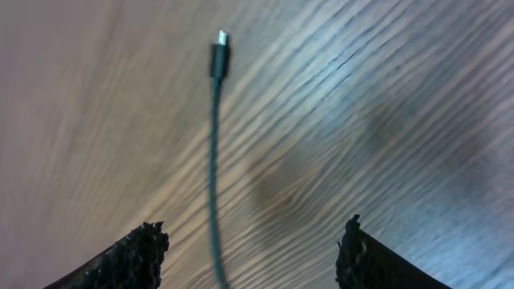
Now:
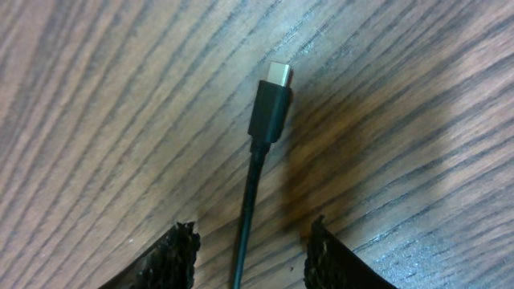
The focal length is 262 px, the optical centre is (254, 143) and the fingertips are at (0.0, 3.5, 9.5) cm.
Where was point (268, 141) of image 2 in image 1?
[218, 76]
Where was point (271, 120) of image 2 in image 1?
[217, 64]
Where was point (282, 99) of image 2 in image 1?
[222, 51]
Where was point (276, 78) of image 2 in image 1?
[217, 40]
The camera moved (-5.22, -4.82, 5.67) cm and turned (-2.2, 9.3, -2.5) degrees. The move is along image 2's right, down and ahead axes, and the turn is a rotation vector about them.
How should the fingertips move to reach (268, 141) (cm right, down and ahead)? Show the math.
Match in image 1: (218, 76)
Lens distortion: small
Corrected for the turn = (218, 76) rotated by (2.2, -9.3, 2.5) degrees = (176, 60)
Disparity in x = 176 - 268 = -92 px
Pixels from centre = 176 - 254 = -78 px
Depth = (focal length · move right - pixels from centre · move ahead) / disparity = (262 · (-5.22) - (-78) · 5.67) / (-92) = (-1367.64 - (-442.26)) / (-92) = -925.38 / (-92) = 10.1 cm
Right of the camera = (x - centre x) · depth / focal length = (268 - 254) · 10.1 / 262 = 0.5 cm
Down from the camera = (y - centre y) · depth / focal length = (141 - 143) · 10.1 / 262 = -0.1 cm
From the fingertips = (right, down, depth) - fingertips = (0.5, -0.1, 10.1) - (0.0, 3.5, 9.5) = (0.5, -3.6, 0.6) cm
Between the fingers? no
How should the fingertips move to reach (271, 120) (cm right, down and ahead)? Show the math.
Match in image 1: (217, 64)
Lens distortion: small
Corrected for the turn = (217, 64) rotated by (2.2, -9.3, 2.5) degrees = (175, 47)
Disparity in x = 175 - 271 = -96 px
Pixels from centre = 175 - 254 = -79 px
Depth = (focal length · move right - pixels from centre · move ahead) / disparity = (262 · (-5.22) - (-79) · 5.67) / (-96) = (-1367.64 - (-447.93)) / (-96) = -919.71 / (-96) = 9.6 cm
Right of the camera = (x - centre x) · depth / focal length = (271 - 254) · 9.6 / 262 = 0.6 cm
Down from the camera = (y - centre y) · depth / focal length = (120 - 143) · 9.6 / 262 = -0.8 cm
From the fingertips = (right, down, depth) - fingertips = (0.6, -0.8, 9.6) - (0.0, 3.5, 9.5) = (0.6, -4.3, 0.1) cm
Between the fingers? no
